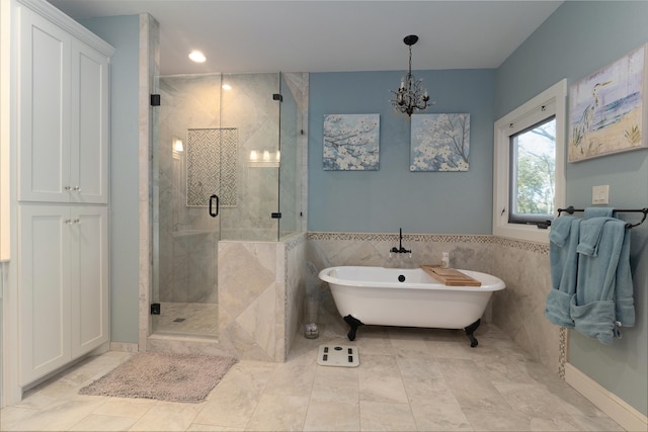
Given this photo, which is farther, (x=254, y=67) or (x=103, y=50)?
(x=254, y=67)

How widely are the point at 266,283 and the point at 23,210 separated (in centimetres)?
149

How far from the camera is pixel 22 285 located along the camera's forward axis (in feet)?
5.50

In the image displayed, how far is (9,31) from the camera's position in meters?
1.61

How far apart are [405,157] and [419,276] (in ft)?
4.04

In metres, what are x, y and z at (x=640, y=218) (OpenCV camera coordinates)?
(1.60, 0.01, 1.49)

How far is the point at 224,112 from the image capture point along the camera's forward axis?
256 centimetres

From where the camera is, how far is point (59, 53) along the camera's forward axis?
6.14 feet

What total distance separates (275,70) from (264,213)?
167 centimetres

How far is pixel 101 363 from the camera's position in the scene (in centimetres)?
212

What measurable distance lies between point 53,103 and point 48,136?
212 millimetres

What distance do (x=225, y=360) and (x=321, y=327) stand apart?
1042 millimetres

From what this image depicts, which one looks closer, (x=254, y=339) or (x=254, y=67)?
(x=254, y=339)

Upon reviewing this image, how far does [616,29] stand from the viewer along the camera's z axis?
162 cm

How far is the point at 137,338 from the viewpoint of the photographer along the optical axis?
229 centimetres

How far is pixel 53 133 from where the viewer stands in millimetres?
1844

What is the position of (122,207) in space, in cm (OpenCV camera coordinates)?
(-157, -6, 229)

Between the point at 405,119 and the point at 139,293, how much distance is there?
290 cm

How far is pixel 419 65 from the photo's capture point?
2.94 m

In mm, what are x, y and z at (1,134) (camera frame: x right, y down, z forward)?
(-1785, -454, 1628)
